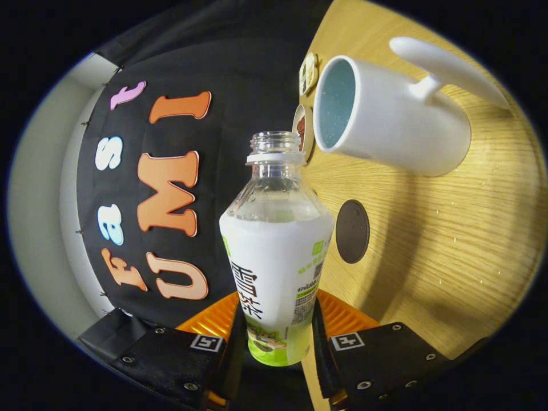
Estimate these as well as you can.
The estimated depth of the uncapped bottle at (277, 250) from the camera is 3in.
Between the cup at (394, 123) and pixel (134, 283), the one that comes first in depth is the cup at (394, 123).
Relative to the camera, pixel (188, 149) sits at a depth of 25in.
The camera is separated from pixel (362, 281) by 9in.
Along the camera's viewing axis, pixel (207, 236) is 27in out.
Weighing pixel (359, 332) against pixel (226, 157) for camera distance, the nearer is pixel (359, 332).
